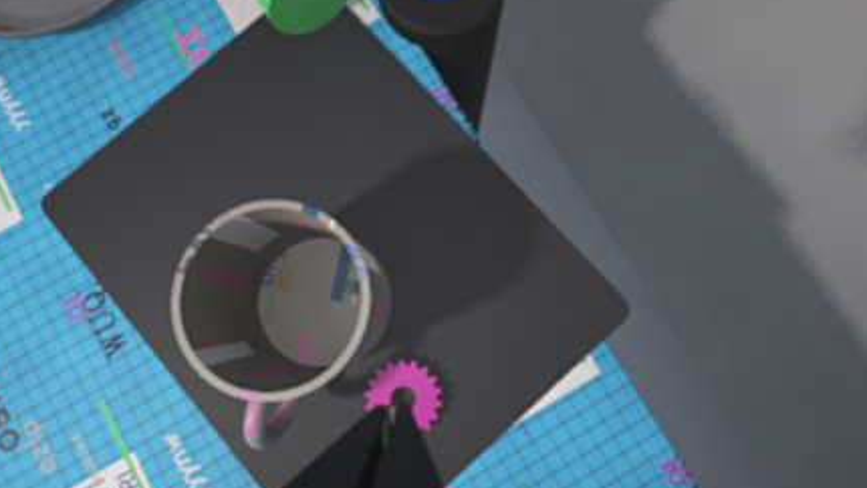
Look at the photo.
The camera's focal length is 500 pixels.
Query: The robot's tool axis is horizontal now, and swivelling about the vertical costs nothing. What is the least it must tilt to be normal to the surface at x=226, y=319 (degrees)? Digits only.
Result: 0
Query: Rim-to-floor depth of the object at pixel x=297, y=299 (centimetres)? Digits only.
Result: 9.5
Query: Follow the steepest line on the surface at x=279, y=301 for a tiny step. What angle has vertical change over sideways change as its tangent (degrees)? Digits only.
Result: 0
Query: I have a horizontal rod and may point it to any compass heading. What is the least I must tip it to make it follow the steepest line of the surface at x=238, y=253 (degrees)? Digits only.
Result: 90
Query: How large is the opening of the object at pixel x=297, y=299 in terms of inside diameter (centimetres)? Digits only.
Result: 8.3
